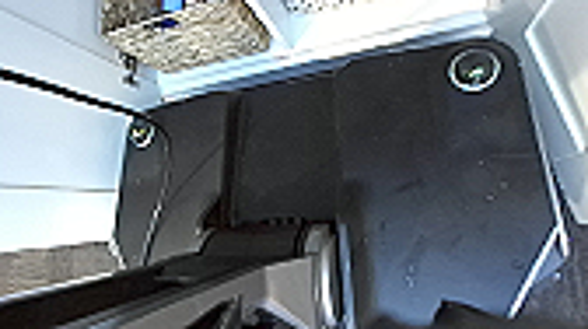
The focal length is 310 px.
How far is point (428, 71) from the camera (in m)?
0.40
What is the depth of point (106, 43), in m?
0.68
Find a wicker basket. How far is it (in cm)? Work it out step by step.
Location: (204, 33)
Endpoints: (106, 36), (267, 36)
Span in the image = 267 - 106 = 161 px
Actual span ≈ 32.9 cm
Depth = focal length · actual span / span in the image = 310 · 32.9 / 161 = 63.3 cm
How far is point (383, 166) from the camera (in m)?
0.40
